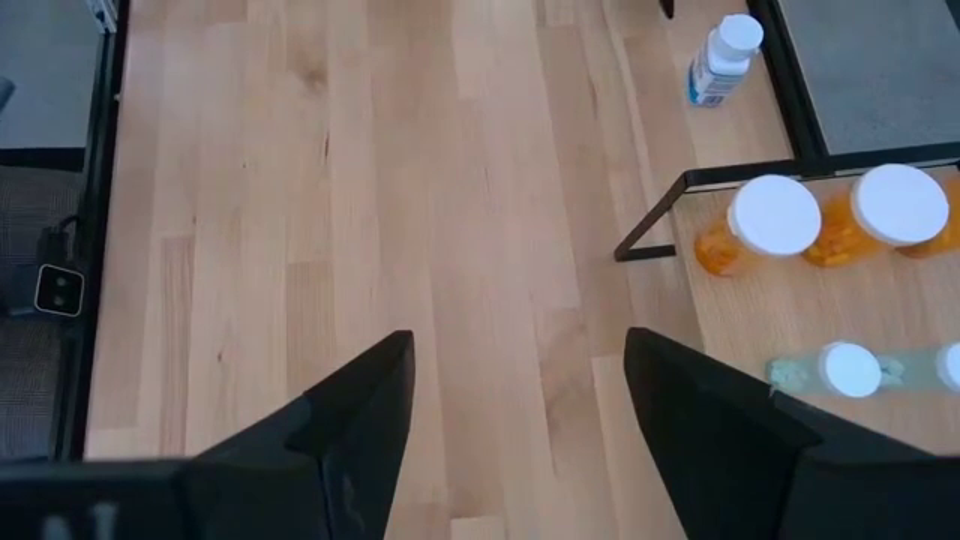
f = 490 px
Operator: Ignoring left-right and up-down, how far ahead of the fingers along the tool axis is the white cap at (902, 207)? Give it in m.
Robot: 0.155 metres or so.
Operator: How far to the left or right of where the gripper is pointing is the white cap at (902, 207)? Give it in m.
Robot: 0.212 metres to the right, more or less.
